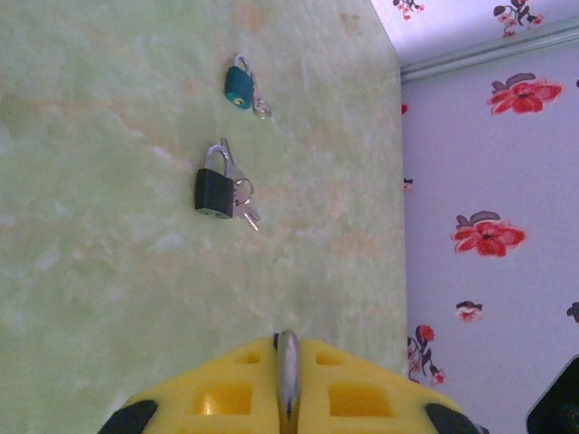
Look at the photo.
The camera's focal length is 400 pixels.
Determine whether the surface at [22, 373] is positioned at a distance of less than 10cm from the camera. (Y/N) N
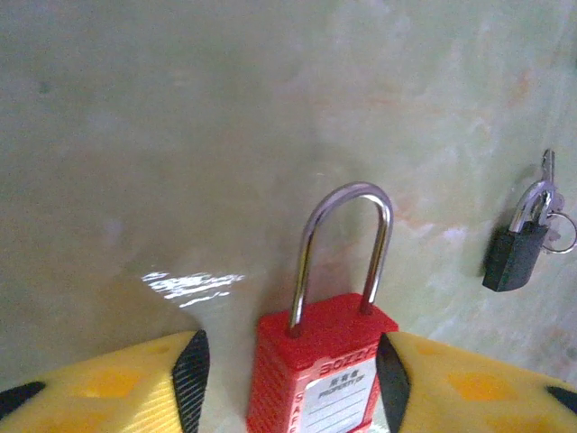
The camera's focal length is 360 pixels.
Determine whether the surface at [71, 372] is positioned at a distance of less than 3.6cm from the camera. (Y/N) N
